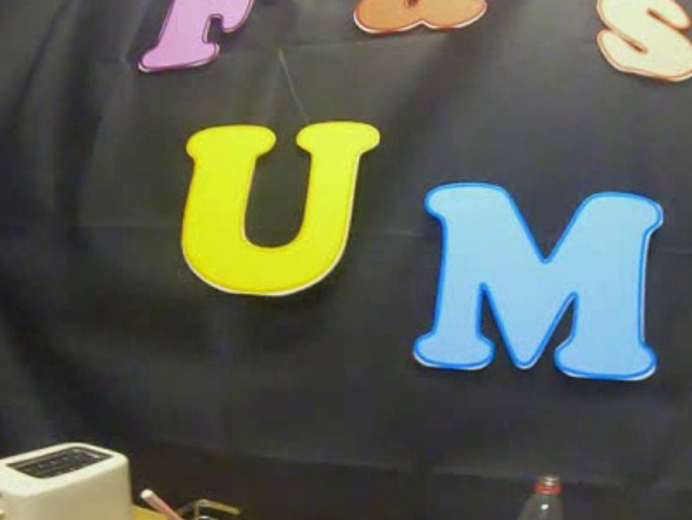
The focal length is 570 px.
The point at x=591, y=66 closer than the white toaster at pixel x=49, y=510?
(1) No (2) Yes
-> 1
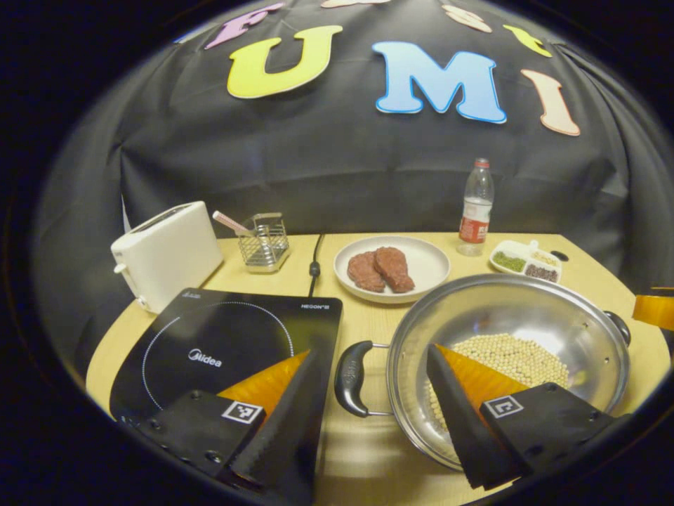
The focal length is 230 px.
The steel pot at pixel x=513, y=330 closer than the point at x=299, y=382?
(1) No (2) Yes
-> 1
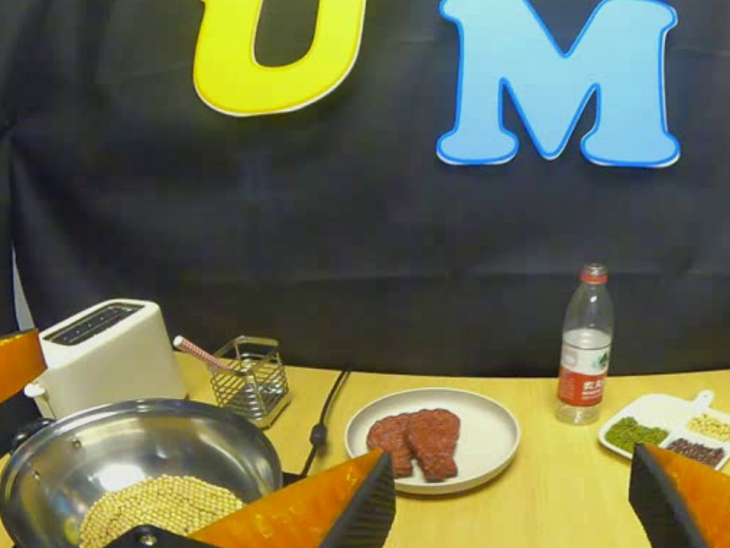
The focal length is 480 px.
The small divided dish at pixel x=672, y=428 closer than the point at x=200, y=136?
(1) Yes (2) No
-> 1
